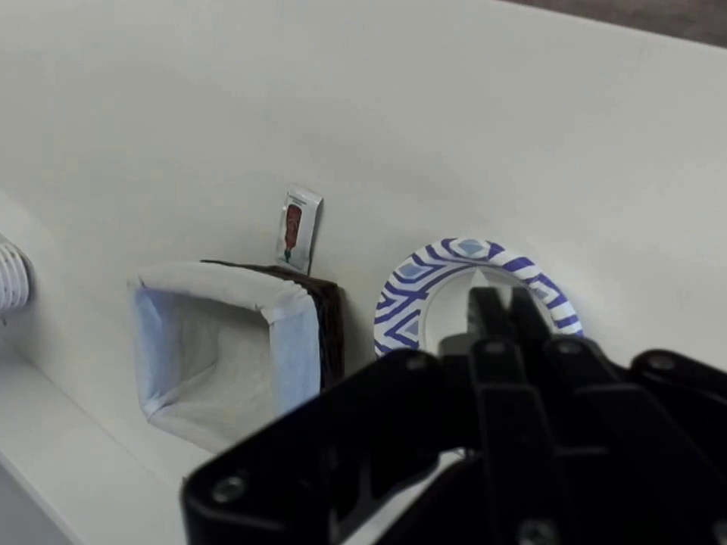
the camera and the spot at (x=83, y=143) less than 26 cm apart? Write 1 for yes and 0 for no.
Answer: 0
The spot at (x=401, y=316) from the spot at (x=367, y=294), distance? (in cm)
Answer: 5.4 cm
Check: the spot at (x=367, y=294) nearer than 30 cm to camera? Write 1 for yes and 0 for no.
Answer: 0
